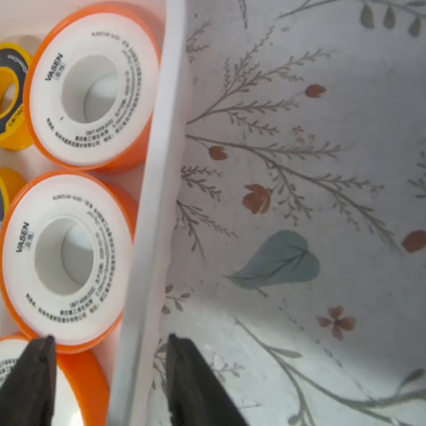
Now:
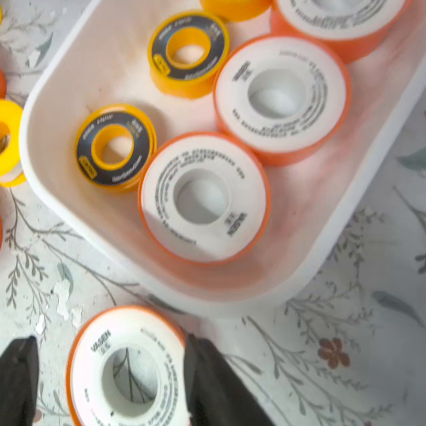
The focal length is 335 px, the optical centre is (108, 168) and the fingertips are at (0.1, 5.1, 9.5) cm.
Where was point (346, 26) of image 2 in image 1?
[110, 136]
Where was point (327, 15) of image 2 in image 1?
[88, 130]
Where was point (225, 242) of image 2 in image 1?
out of view
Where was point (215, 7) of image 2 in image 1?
out of view
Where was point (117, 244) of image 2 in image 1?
out of view
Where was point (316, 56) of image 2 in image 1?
[89, 191]
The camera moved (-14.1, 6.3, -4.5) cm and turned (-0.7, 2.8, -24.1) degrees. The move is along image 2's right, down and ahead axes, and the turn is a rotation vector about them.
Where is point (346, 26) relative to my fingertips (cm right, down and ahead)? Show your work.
Match in image 1: (110, 136)
Lens distortion: small
With the camera's turn undone = (110, 136) rotated by (0.7, -2.8, 24.1) degrees = (108, 132)
Parallax in x = 108 - 346 = -238 px
Pixels from centre = 108 - 108 = 0 px
Depth = (focal length × move right - pixels from centre × move ahead) / parallax = (335 × (-14.1) - 0 × (-4.5)) / (-238) = (-4723.5 - 0) / (-238) = -4723.5 / (-238) = 19.8 cm
Right of the camera ≈ 14.1 cm
Down from the camera ≈ -7.8 cm
From the fingertips = (right, down, depth) - fingertips = (14.1, -7.8, 19.8) - (0.1, 5.1, 9.5) = (14.0, -12.9, 10.3) cm
Between the fingers? no
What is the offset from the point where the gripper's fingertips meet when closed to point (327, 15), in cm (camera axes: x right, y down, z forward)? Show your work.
Match in image 1: (88, 130)
Lens distortion: small
With the camera's turn undone = (88, 130) rotated by (0.7, -2.8, 24.1) degrees = (90, 118)
Parallax in x = 90 - 327 = -237 px
Pixels from centre = 90 - 108 = -18 px
Depth = (focal length × move right - pixels from centre × move ahead) / parallax = (335 × (-14.1) - (-18) × (-4.5)) / (-237) = (-4723.5 - 81) / (-237) = -4804.5 / (-237) = 20.3 cm
Right of the camera ≈ 13.3 cm
Down from the camera ≈ -8.7 cm
From the fingertips = (right, down, depth) - fingertips = (13.3, -8.7, 20.3) - (0.1, 5.1, 9.5) = (13.2, -13.8, 10.8) cm
Between the fingers? no
